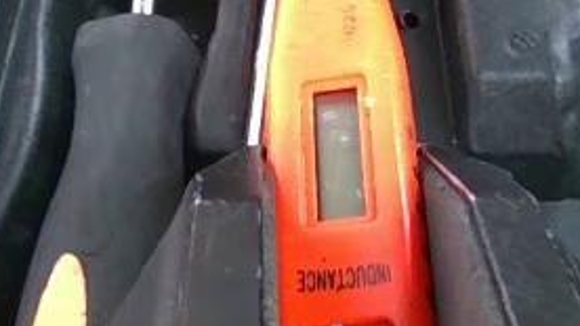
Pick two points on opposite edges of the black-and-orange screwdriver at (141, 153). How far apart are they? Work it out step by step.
Real span ≈ 1.6 cm
Edge pixels: (73, 139), (184, 162)
Apparent span = √((184 - 73)² + (162 - 139)²) = 113 px
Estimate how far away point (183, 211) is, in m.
0.085
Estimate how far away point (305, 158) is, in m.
0.092
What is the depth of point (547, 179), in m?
0.117
